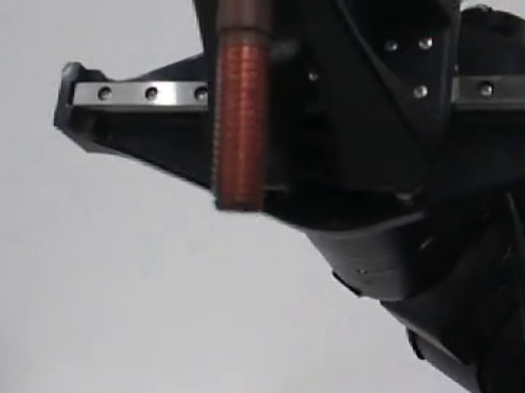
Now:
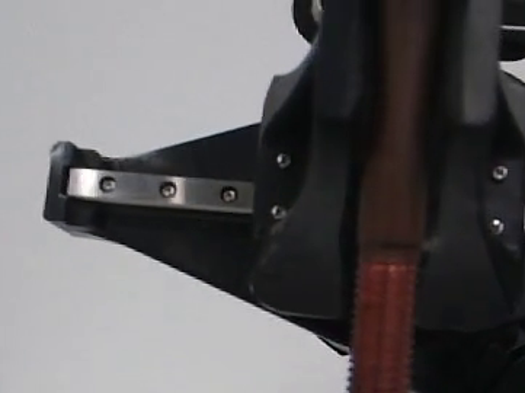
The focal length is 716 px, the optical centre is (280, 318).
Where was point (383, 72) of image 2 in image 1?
moved
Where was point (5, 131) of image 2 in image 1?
[29, 109]
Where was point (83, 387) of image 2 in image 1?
[116, 364]
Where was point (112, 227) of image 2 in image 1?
moved
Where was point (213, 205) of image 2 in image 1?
moved
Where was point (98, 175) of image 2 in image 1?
moved
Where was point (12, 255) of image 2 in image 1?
[41, 234]
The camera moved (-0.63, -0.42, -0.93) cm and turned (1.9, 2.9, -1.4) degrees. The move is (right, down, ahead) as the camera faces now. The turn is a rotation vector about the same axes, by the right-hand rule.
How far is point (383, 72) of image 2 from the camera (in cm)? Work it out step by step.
Match in image 1: it moved, so can't triangulate
Depth by eye ~ 9.6 cm
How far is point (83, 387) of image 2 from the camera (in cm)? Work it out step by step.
Match in image 1: (116, 364)
Lens distortion: small
Without the rotation = (116, 364) rotated by (-1.9, -2.9, 1.4) degrees = (76, 384)
Shift in x = 76 - 83 = -7 px, too small to triangulate
Depth by eye ~ 75.8 cm
